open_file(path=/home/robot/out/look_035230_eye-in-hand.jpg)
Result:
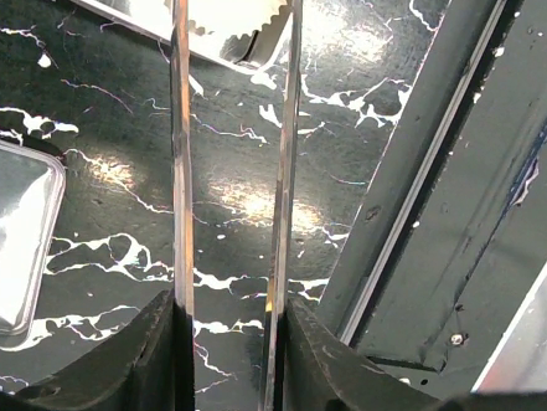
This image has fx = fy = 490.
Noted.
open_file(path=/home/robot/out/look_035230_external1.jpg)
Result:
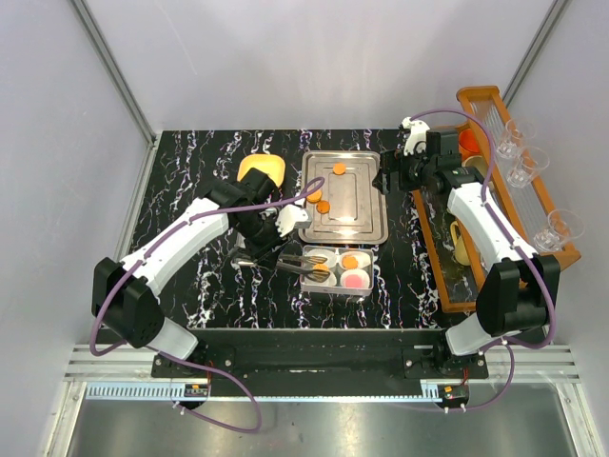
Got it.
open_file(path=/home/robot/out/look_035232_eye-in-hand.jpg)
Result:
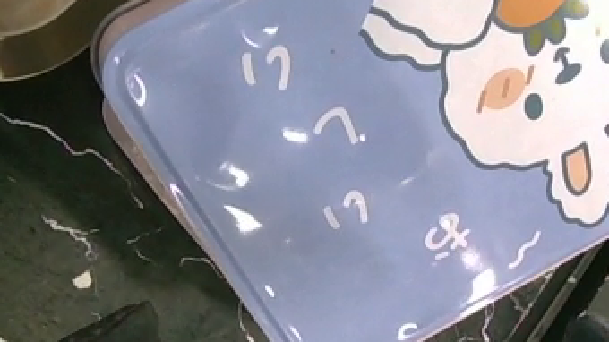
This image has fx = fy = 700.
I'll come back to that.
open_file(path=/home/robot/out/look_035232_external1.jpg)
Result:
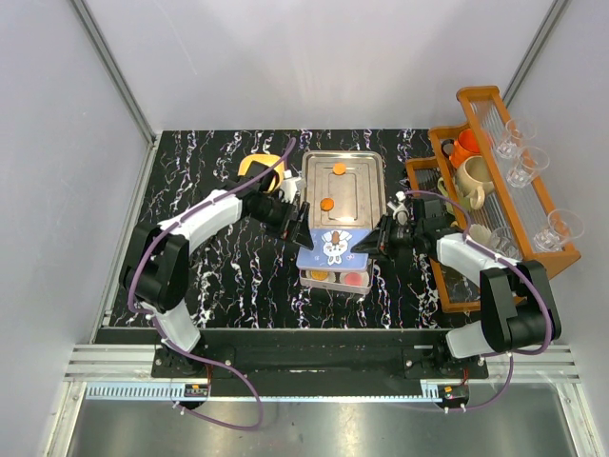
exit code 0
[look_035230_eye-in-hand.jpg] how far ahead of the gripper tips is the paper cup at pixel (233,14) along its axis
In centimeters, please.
13.9
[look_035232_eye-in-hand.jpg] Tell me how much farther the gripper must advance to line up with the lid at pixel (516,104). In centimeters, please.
5.4
